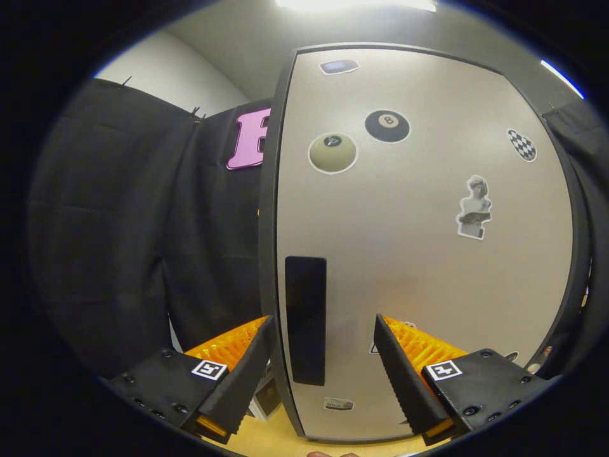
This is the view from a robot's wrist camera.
range to the spot at [367, 136]:
17.2 centimetres
camera depth of the spot at [367, 115]:
17.3 centimetres
depth offset the spot at [167, 289] relative to the shoe cabinet door seen at [420, 254]:
72.9 centimetres
